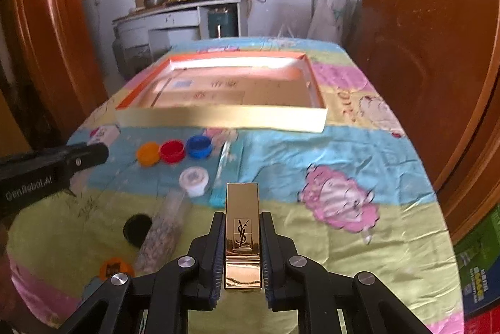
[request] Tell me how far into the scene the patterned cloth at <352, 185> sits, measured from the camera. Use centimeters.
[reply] Close to 20.7 cm.
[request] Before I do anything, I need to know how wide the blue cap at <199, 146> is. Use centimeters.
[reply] I'd put it at 3.1 cm.
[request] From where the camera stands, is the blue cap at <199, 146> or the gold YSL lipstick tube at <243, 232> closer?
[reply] Going with the gold YSL lipstick tube.
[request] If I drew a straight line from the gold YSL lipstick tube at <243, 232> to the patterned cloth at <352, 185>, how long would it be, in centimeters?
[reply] Around 14.8 cm.
